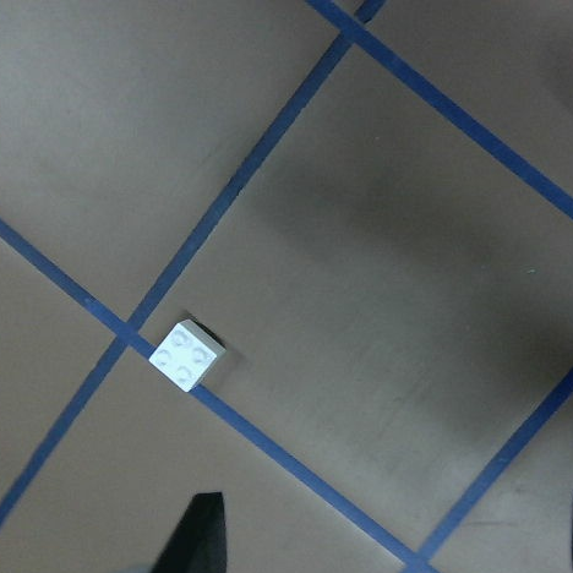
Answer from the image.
How wide does the hand have to open to take the block? No need to be exact. Roughly 3 cm
How far from the camera would you say the block is? No need to be exact. Roughly 35 cm
